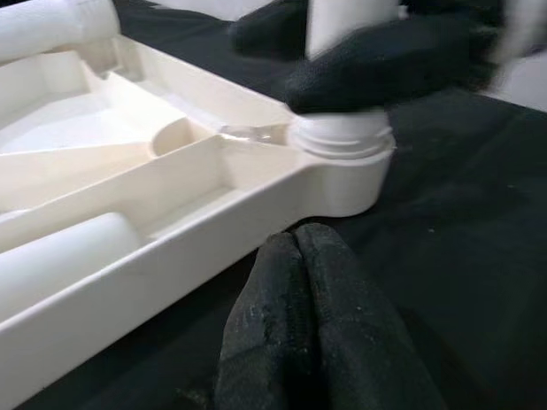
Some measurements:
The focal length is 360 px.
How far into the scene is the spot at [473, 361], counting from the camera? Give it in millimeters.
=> approx. 141mm
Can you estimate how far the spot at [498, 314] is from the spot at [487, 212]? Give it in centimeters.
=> approx. 7.6cm
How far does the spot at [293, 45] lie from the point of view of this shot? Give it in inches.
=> approx. 7.0in
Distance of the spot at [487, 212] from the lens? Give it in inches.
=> approx. 8.4in
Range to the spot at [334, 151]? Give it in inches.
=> approx. 7.2in
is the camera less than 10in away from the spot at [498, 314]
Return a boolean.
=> true
